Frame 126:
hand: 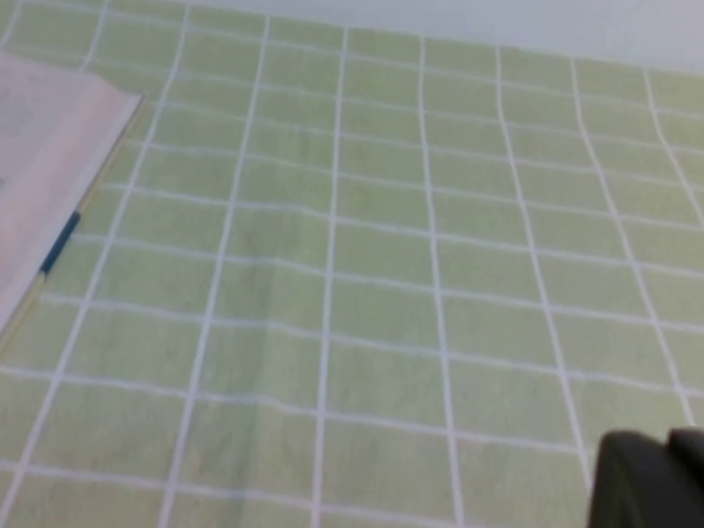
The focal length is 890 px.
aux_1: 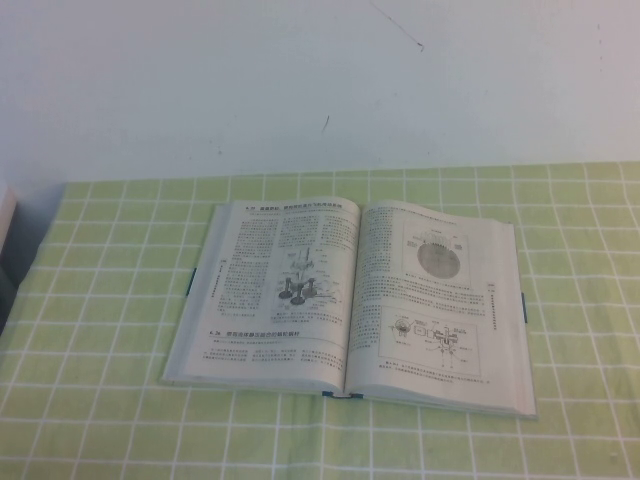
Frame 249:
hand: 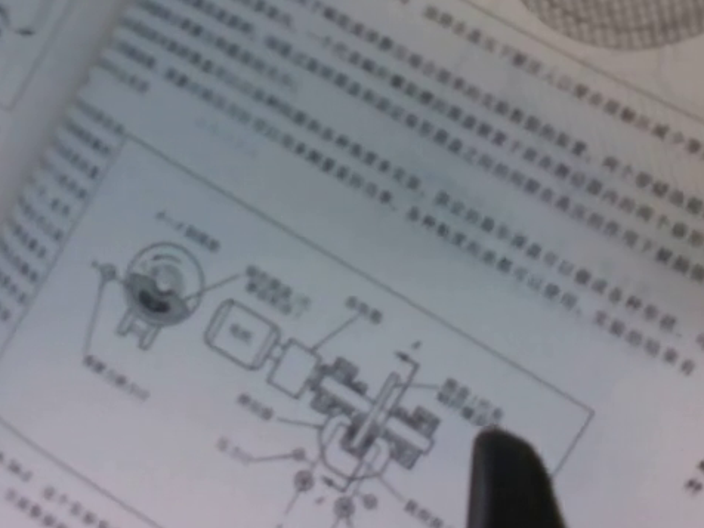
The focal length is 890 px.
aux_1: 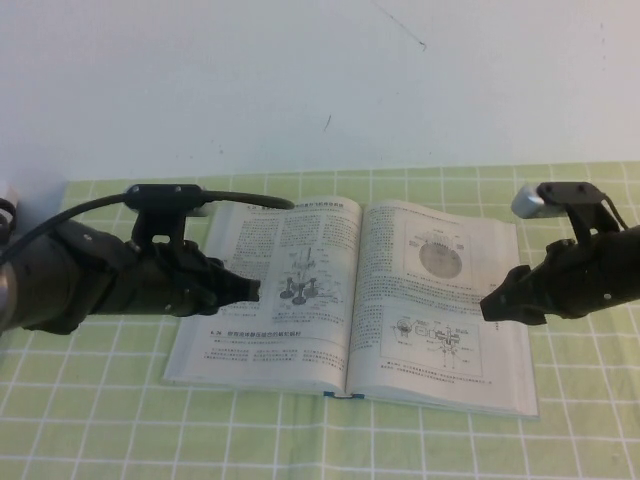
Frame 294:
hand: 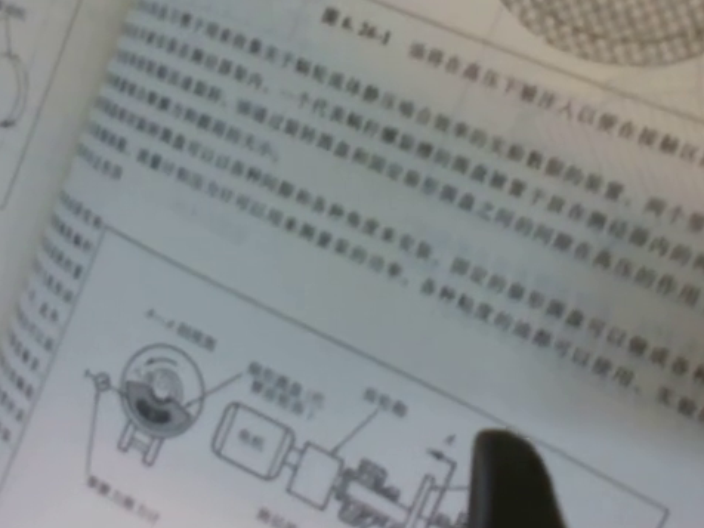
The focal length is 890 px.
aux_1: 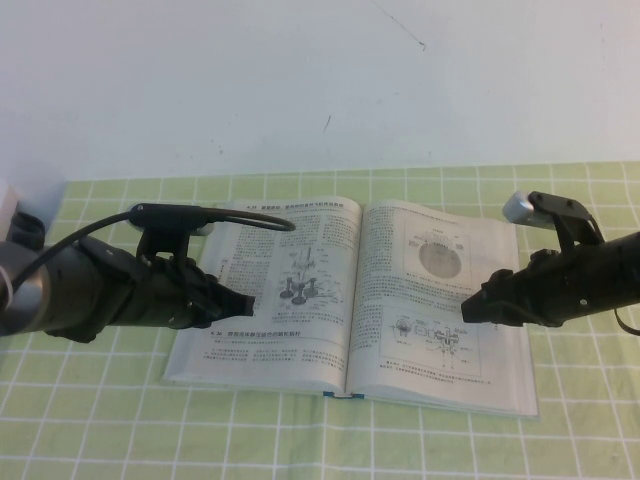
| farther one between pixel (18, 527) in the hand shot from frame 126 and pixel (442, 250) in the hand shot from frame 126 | pixel (442, 250) in the hand shot from frame 126 |
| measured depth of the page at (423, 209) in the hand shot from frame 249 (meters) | 0.141 |
